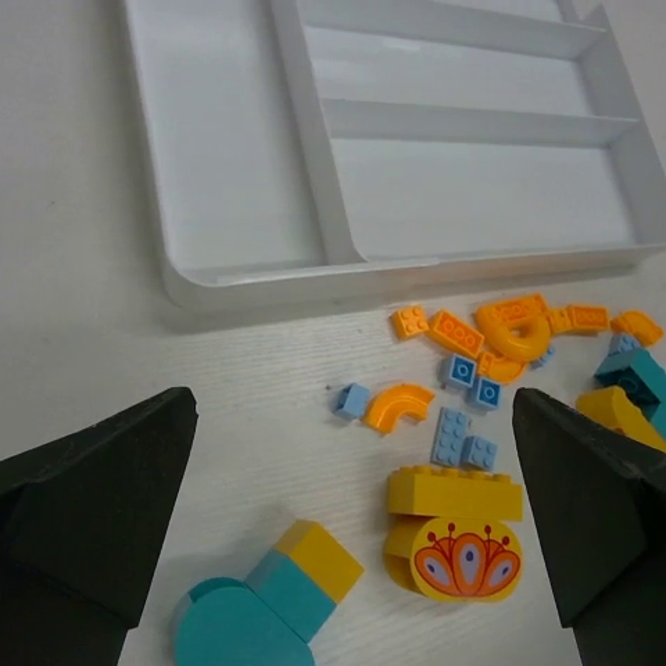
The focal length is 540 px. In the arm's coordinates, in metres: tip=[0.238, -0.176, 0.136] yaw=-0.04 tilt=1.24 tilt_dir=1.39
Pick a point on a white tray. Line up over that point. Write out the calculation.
White tray: pixel (214, 139)
Going straight down, the gripper lands at: (266, 455)
Gap right in the picture ≈ -0.043 m
Gap up in the picture ≈ 0.168 m
Picture right, in the arm's axes = (cos(yaw), sin(yaw)) = (cos(-0.04), sin(-0.04)) = (0.999, -0.040)
Picture up, in the arm's axes = (-sin(yaw), cos(yaw)) = (0.040, 0.999)
Move = gap right * picture right + gap up * picture up = -0.043 * (0.999, -0.040) + 0.168 * (0.040, 0.999) = (-0.036, 0.170) m
New position = tip + move = (0.238, -0.176) + (-0.036, 0.170) = (0.202, -0.006) m
Distance to move = sqrt((-0.036)^2 + 0.170^2) = 0.174 m
Lined up before moving (within 0.02 m)? 0.174 >= 0.02, so no
